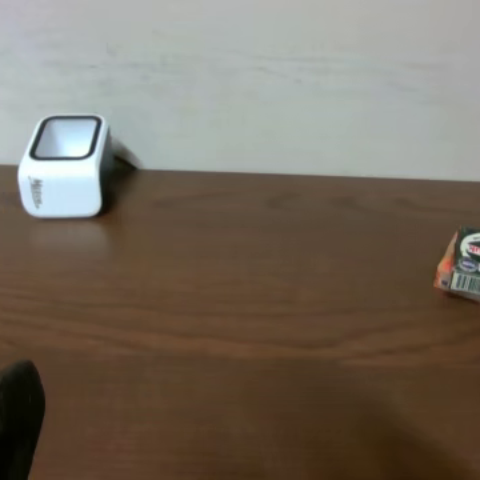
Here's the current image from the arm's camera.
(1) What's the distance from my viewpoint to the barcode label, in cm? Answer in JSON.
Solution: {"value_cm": 37.0}
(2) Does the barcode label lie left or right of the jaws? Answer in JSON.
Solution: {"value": "right"}
